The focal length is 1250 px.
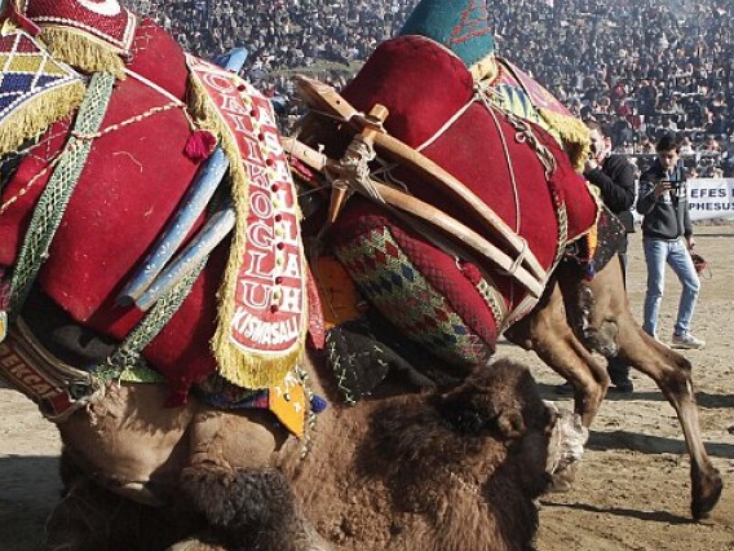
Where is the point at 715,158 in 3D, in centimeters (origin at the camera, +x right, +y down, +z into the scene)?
(827, -279, 3071)

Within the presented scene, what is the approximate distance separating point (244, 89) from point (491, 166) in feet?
3.57

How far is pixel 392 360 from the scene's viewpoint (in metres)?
4.77

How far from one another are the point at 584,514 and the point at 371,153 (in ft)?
6.77

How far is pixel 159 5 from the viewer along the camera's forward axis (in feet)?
132

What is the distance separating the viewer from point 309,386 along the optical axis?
458 centimetres

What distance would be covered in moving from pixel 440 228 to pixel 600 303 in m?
1.58

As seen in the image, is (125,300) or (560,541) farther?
(560,541)

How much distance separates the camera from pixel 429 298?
15.3 ft

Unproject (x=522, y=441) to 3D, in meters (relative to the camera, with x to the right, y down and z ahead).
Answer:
(0.56, 0.61, 4.62)

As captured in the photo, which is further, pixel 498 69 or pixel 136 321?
pixel 498 69

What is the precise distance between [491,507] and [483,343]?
25.1 inches

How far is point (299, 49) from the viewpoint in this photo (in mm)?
38014

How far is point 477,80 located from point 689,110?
31253 mm

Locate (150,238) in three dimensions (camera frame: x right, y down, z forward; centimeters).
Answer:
(-68, -12, 387)

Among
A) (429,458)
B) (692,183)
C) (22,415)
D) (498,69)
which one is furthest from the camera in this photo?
(692,183)

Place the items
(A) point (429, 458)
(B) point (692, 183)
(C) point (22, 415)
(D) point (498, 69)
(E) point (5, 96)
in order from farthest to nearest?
1. (B) point (692, 183)
2. (C) point (22, 415)
3. (D) point (498, 69)
4. (A) point (429, 458)
5. (E) point (5, 96)

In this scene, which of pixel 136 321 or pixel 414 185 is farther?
pixel 414 185

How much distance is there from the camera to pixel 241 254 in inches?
157

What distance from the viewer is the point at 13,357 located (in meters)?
3.94

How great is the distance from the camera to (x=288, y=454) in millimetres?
4474

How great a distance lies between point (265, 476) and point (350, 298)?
2.84ft

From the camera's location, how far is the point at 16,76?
379 centimetres
